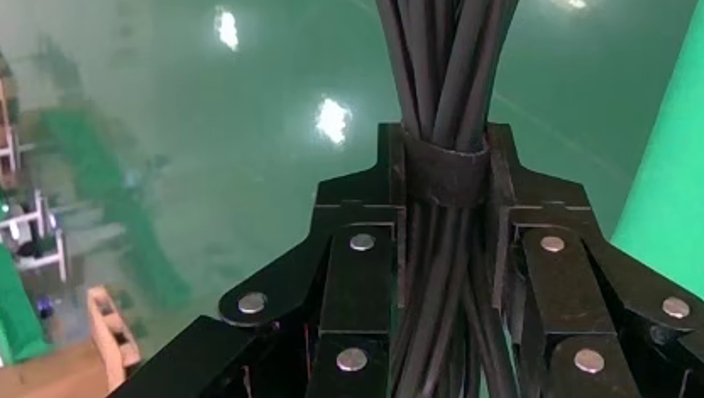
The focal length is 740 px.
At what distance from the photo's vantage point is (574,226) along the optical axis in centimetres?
12.7

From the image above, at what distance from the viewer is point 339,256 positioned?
12.1 centimetres

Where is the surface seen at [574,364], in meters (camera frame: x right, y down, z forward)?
(0.029, 0.021, 0.095)

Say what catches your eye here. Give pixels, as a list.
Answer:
- data cable (447,9)

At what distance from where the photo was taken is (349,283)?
0.113 metres

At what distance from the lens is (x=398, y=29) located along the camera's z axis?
14.6 cm

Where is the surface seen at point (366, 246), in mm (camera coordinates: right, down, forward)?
(3, 8, 123)

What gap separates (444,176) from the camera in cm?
15.0

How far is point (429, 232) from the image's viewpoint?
0.156 metres

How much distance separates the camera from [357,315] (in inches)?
4.14

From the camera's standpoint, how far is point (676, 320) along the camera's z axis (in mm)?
105
